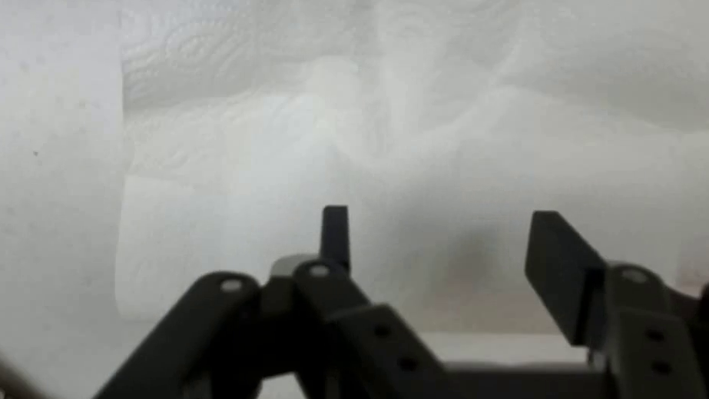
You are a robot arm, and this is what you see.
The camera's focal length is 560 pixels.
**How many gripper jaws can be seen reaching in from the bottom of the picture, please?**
Two

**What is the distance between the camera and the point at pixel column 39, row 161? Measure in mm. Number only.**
253

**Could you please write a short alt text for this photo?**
A dark gripper is held open above a white, embossed sheet on a pale surface.

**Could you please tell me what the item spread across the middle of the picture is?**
It is a white paper towel with an embossed pattern.

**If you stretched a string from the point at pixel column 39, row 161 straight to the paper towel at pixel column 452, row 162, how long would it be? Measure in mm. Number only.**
186

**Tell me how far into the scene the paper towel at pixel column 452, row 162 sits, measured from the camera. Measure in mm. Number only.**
249

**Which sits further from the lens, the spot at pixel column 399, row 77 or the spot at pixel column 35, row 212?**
spot at pixel column 35, row 212

